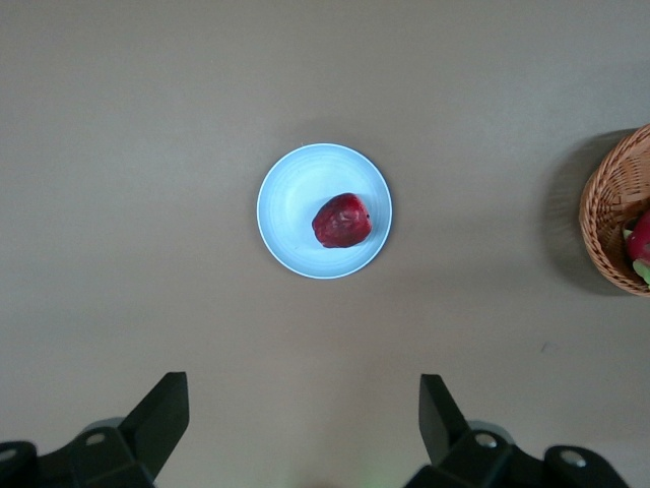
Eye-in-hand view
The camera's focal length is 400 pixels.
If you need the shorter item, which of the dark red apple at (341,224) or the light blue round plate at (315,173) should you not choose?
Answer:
the light blue round plate
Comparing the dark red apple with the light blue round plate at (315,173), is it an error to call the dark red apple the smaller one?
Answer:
no
